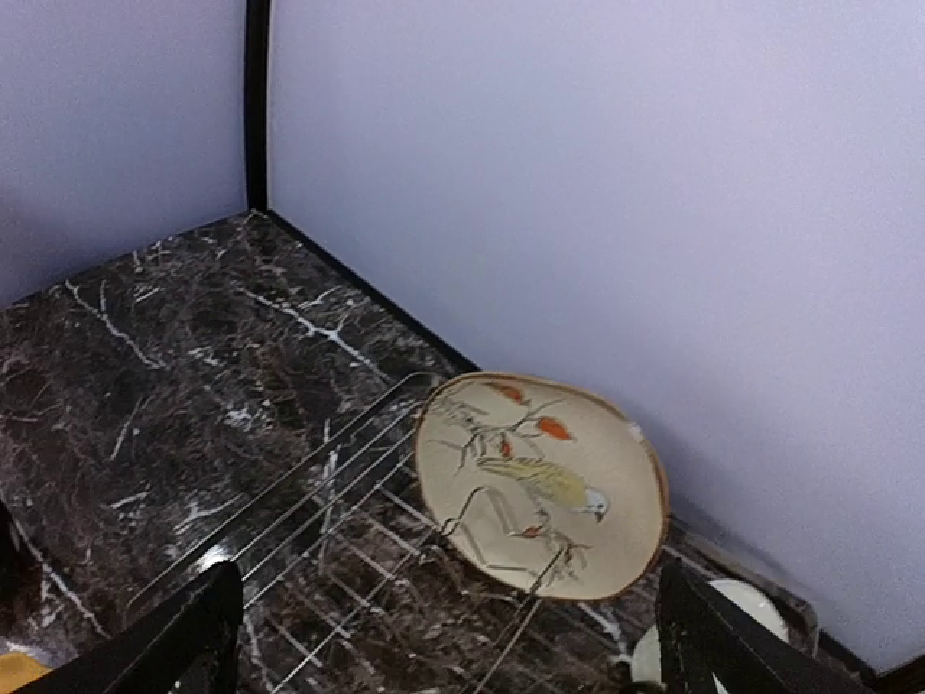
on the wrist cam picture how far up or down is the dish rack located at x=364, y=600 from where the fingers aim
A. up 25.4 cm B. down 25.4 cm
=> B
Left or right of the gripper: the dish rack?
A. left B. right
=> A
Tell me how much farther the gripper must advance to line up with the dish rack.
A. 37.0 cm B. 17.7 cm
=> B
How far to go forward till I'm level with the plate located at x=544, y=485?
A. 12.7 cm B. 7.9 cm C. 20.3 cm D. 4.9 cm
=> C
Need the left-right offset of the plate located at x=544, y=485 wrt the fingertips.
A. right 6.7 cm B. left 6.7 cm
=> A
